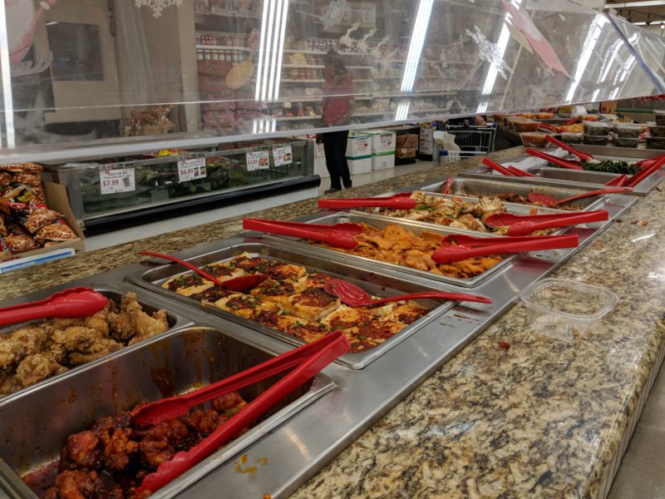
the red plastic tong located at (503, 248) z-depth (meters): 1.187
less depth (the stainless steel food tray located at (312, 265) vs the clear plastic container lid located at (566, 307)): clear plastic container lid
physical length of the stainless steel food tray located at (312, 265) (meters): 0.520
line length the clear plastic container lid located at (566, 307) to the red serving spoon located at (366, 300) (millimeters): 292
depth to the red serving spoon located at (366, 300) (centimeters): 110.4
